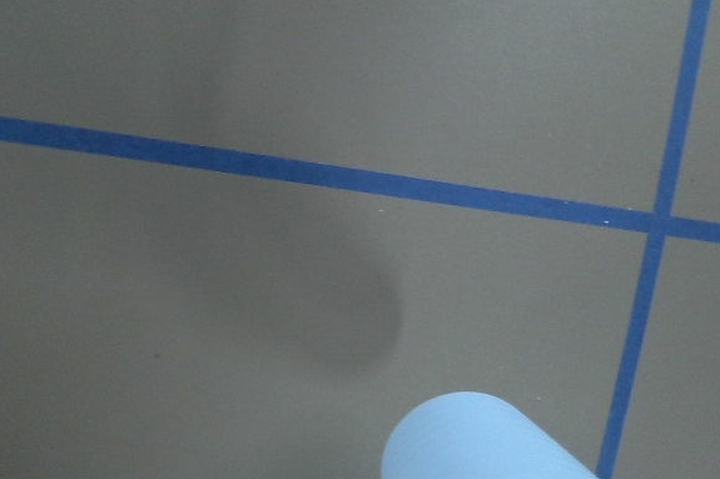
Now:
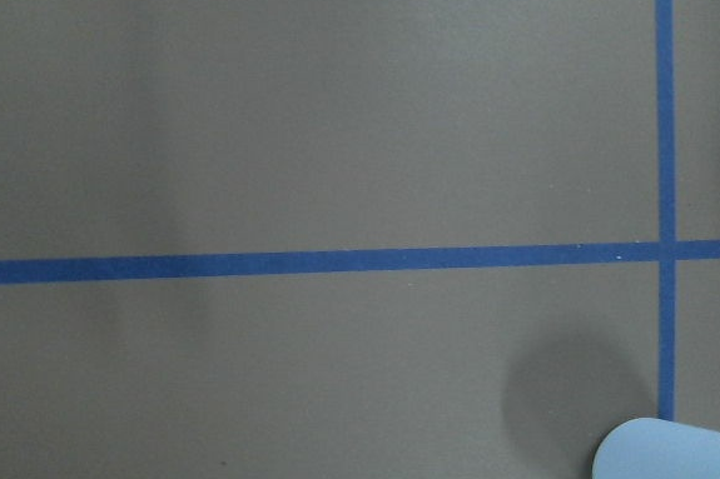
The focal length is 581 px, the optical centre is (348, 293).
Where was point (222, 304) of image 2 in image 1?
[187, 195]
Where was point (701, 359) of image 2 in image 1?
[673, 343]
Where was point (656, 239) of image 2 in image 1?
[650, 210]
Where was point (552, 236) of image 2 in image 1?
[540, 187]
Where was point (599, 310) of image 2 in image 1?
[574, 273]
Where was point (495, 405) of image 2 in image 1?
[449, 350]
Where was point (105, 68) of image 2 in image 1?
out of view
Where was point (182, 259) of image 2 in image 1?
[152, 141]
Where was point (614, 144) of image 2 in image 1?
[623, 101]
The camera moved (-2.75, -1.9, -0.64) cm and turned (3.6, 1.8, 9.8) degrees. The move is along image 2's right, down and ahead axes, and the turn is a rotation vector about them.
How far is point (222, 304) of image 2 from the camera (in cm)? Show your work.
In image 1: (187, 195)
Lens distortion: small
With the camera's turn undone = (187, 195) rotated by (-3.6, -1.8, -9.8) degrees = (157, 262)
Parallax in x = 157 - 222 = -65 px
Pixels from centre = 157 - 348 = -191 px
Depth = (focal length × move right - pixels from centre × move ahead) / parallax = (581 × (-2.75) - (-191) × (-0.64)) / (-65) = (-1597.75 - 122.24) / (-65) = -1719.99 / (-65) = 26.5 cm
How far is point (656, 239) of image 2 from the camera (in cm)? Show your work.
In image 1: (650, 210)
Lens distortion: small
With the camera's turn undone = (650, 210) rotated by (-3.6, -1.8, -9.8) degrees = (610, 200)
Parallax in x = 610 - 656 = -46 px
Pixels from centre = 610 - 348 = 262 px
Depth = (focal length × move right - pixels from centre × move ahead) / parallax = (581 × (-2.75) - 262 × (-0.64)) / (-46) = (-1597.75 - (-167.68)) / (-46) = -1430.07 / (-46) = 31.1 cm
